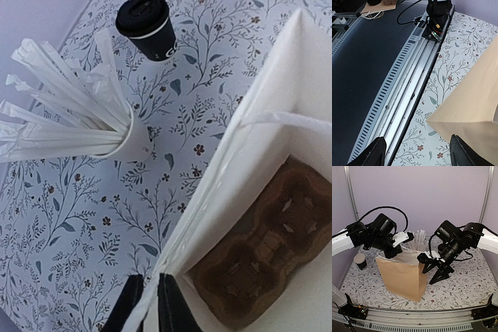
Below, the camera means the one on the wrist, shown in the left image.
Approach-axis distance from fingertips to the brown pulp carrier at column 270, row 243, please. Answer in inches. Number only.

5

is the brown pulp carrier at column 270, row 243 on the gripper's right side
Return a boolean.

true

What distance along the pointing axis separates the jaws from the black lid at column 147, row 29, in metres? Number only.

0.30

